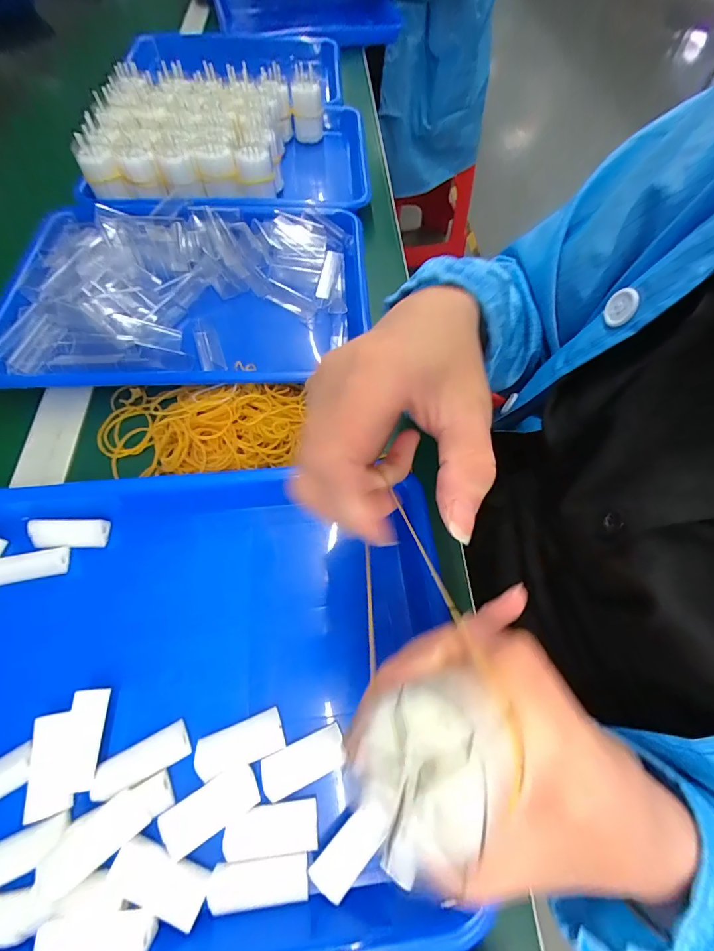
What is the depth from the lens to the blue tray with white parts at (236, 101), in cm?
49.1
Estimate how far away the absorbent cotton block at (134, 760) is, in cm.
21.4
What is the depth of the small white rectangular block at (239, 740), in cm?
22.1
